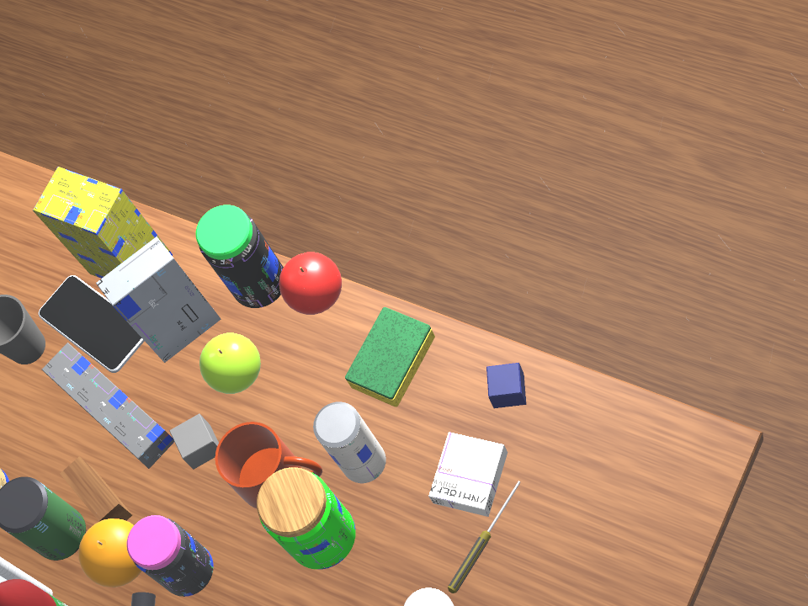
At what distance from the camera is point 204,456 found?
2013mm

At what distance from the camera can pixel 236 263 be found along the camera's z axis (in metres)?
1.980

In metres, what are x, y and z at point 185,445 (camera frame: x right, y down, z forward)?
(-0.255, 0.167, 1.997)

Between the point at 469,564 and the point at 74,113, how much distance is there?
5.932 feet

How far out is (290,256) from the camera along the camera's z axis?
10.397 feet

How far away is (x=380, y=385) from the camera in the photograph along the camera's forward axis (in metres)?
1.984

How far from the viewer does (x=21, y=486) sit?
1.930m

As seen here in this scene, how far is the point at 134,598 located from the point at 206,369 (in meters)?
0.276

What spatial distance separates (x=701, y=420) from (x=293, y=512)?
47.0 cm

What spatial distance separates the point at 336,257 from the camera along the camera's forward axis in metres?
3.147

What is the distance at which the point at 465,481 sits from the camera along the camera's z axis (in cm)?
191.8

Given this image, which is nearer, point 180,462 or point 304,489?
point 304,489

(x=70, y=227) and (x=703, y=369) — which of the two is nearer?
(x=70, y=227)

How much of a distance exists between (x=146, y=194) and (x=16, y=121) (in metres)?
0.348

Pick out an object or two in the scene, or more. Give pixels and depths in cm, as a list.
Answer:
- block (94, 491): 199.2 cm
- cube (195, 441): 199.6 cm

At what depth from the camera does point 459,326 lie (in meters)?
2.028

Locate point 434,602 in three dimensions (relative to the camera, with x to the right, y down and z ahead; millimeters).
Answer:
(33, 322, 1842)

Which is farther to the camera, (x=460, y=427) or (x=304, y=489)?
(x=460, y=427)
